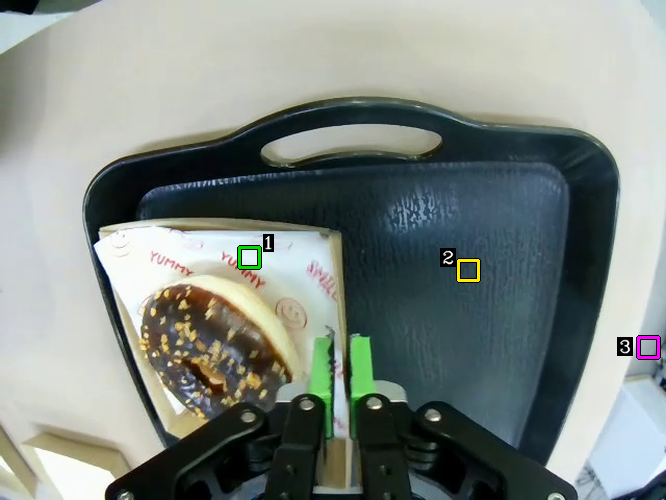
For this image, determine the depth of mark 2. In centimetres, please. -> The camera depth at mark 2 is 20.2 cm.
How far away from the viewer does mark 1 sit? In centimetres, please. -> Mark 1 sits 14.9 cm from the camera.
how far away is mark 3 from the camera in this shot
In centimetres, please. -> The camera depth at mark 3 is 127.8 cm.
